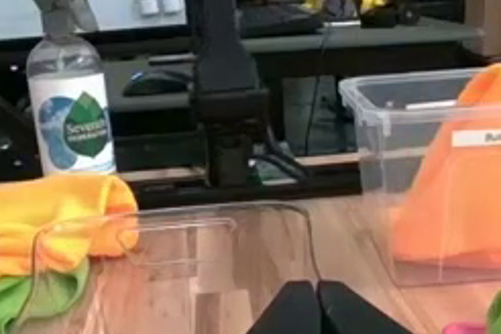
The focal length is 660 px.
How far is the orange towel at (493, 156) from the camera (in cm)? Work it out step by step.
Real size ~ 15.7 cm
Endpoints: (493, 66), (493, 265)
Apparent size = 265 - 66 = 199 px
Distance = focal length * real size / apparent size = 660 * 15.7 / 199 = 52.1 cm
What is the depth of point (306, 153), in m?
1.016
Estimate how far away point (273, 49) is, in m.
1.105
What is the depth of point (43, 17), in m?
0.625
